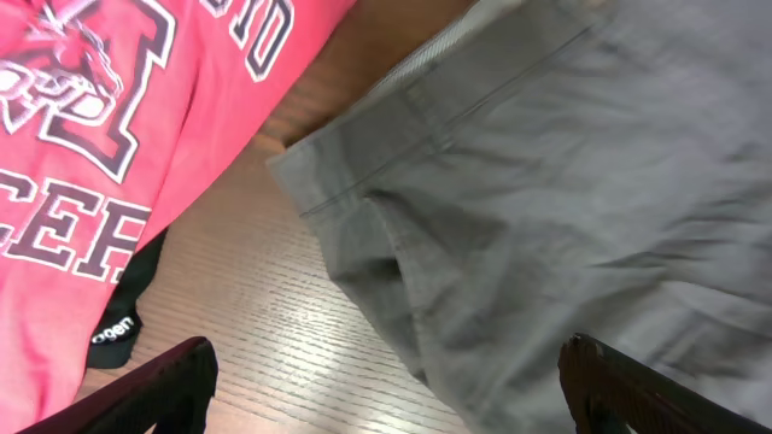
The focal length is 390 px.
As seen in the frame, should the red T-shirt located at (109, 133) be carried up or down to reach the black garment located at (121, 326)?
down
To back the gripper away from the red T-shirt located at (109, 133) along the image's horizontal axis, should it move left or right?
right
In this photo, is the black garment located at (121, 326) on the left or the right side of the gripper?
left
